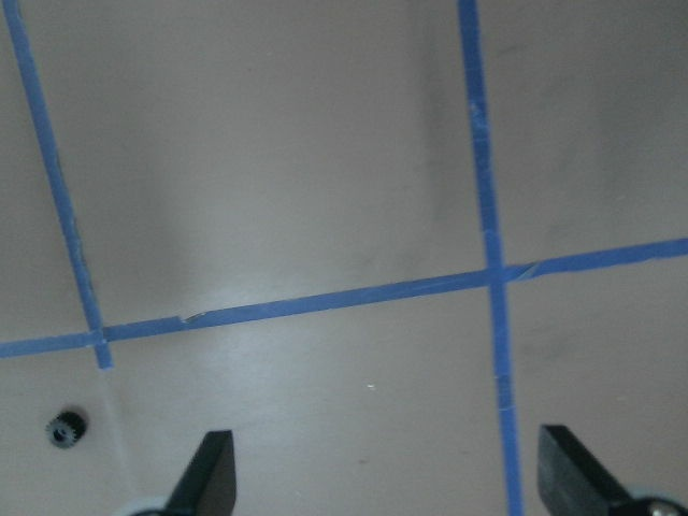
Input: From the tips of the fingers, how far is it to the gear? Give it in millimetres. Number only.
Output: 257
